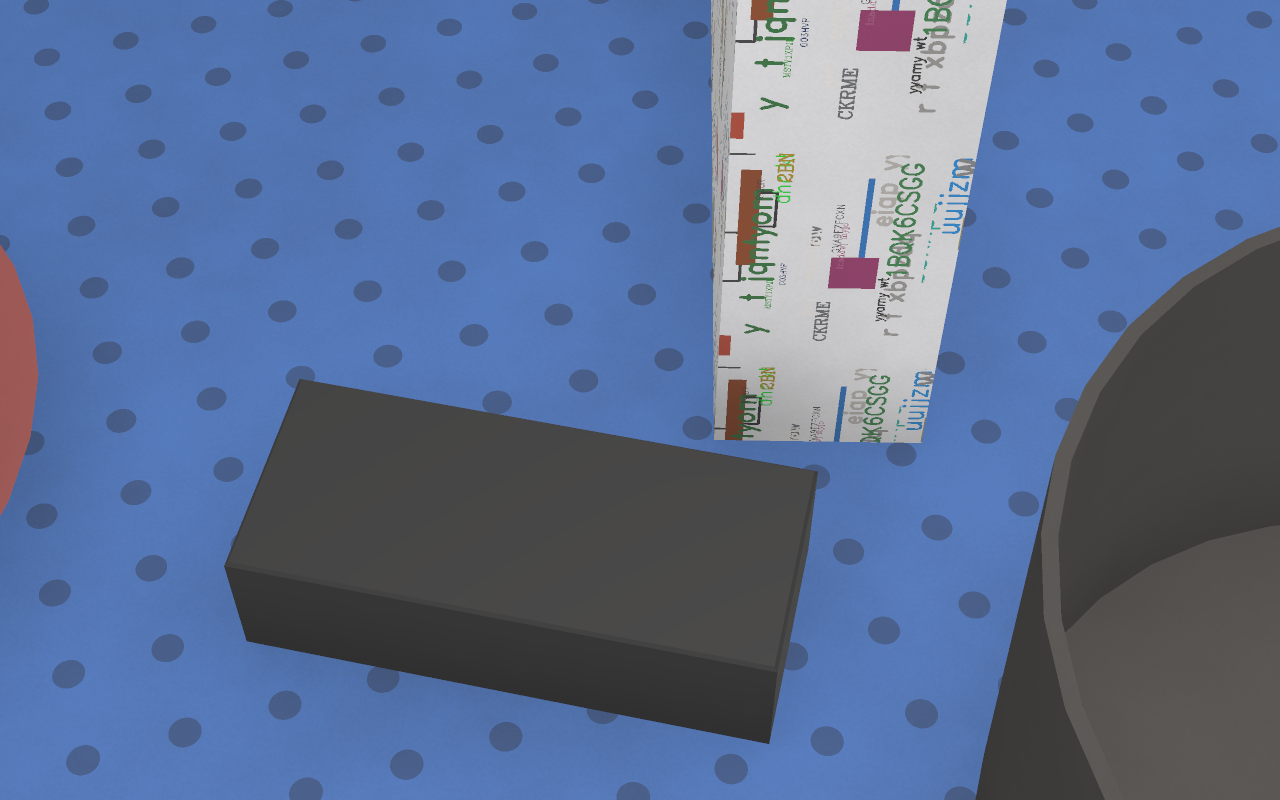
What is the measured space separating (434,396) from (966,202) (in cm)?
15.3

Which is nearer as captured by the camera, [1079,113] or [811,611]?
[811,611]

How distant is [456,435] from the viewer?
0.47 meters

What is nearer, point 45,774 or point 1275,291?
point 1275,291

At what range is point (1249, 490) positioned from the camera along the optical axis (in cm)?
47.6

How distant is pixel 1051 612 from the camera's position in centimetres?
34.8

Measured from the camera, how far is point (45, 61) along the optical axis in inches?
23.35

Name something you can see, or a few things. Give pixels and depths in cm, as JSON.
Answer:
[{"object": "box", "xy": [526, 558], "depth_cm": 45.0}]

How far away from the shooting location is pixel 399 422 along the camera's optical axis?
18.58 inches

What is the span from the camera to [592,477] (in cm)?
46.3

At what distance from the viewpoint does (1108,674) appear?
0.47 metres

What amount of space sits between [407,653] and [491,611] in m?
0.03

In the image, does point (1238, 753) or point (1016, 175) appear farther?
point (1016, 175)

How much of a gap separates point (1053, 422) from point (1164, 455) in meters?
0.07

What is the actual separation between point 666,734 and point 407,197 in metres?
0.18

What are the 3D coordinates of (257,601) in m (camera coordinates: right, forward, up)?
(-0.086, 0.459, -0.045)

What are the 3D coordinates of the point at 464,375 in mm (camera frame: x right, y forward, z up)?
(-45, 524, 6)

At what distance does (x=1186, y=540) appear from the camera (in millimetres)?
484
